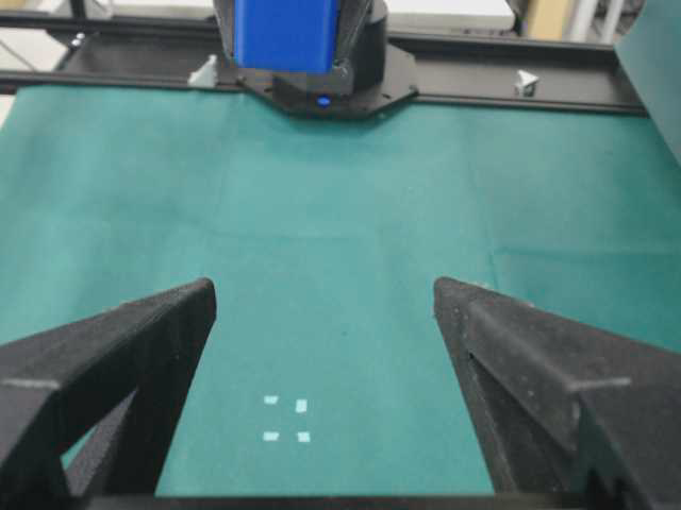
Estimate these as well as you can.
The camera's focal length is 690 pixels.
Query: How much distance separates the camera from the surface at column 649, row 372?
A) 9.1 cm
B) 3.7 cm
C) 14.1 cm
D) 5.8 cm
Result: A) 9.1 cm
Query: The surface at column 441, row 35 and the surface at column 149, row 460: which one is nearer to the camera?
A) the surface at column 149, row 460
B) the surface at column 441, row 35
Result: A) the surface at column 149, row 460
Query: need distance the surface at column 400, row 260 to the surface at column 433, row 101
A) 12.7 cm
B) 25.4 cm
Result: B) 25.4 cm
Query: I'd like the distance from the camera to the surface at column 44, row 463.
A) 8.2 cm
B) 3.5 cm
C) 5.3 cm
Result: A) 8.2 cm
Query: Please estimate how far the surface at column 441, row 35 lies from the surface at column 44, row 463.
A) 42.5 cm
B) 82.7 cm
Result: B) 82.7 cm
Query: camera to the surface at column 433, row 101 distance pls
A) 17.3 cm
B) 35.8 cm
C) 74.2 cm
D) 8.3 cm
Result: C) 74.2 cm
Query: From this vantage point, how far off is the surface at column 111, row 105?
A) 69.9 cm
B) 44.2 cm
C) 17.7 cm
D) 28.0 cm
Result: A) 69.9 cm
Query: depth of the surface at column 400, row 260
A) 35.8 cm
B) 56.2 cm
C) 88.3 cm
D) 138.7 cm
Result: B) 56.2 cm
